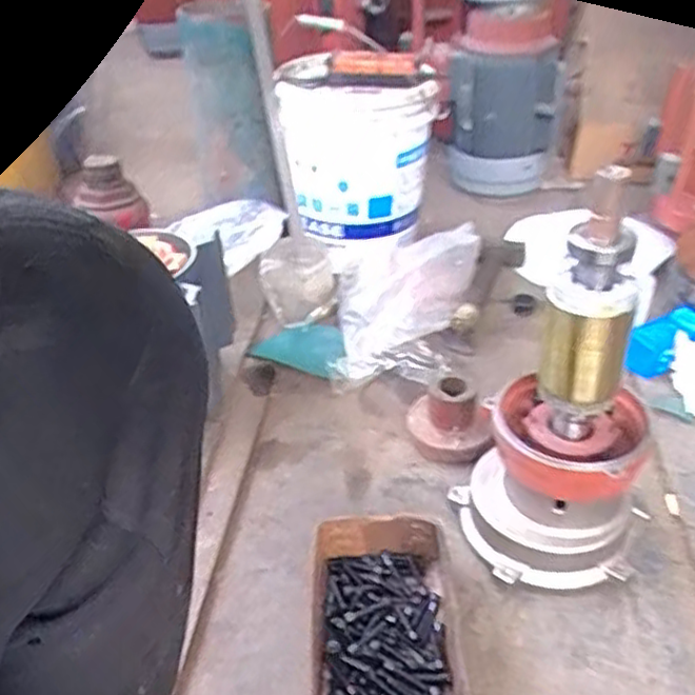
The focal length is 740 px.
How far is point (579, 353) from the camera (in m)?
0.648
